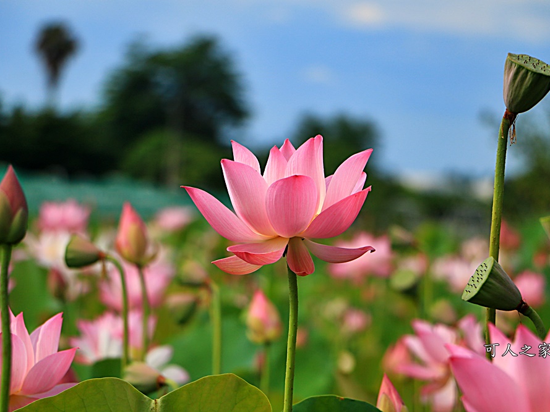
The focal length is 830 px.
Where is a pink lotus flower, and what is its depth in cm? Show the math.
Location: (285, 207)
Opposite edges: (211, 224), (369, 189)
Size in the image = √((369 - 211)² + (224 - 189)²) = 162 px
Real size ≈ 21.3 cm
Depth = focal length × real size / size in the image = 830 × 21.3 / 162 = 109.1 cm
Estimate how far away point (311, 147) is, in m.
1.114
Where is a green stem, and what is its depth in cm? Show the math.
Location: (498, 204)
Opposite edges: (489, 357), (506, 109)
Size in the image = √((506 - 489)² + (357 - 109)²) = 249 px
Real size ≈ 31.3 cm
Depth = focal length × real size / size in the image = 830 × 31.3 / 249 = 104.3 cm
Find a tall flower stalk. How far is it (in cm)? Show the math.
Location: (516, 100)
Opposite edges: (487, 342), (526, 55)
Size in the image = √((526 - 487)² + (342 - 55)²) = 290 px
Real size ≈ 35.5 cm
Depth = focal length × real size / size in the image = 830 × 35.5 / 290 = 101.6 cm
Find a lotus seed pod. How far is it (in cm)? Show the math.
Location: (492, 288)
Opposite edges: (471, 276), (521, 305)
Size in the image = √((521 - 471)² + (305 - 276)²) = 58 px
Real size ≈ 7.0 cm
Depth = focal length × real size / size in the image = 830 × 7.0 / 58 = 100.2 cm
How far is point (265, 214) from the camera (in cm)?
109.6
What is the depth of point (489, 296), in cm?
99.3
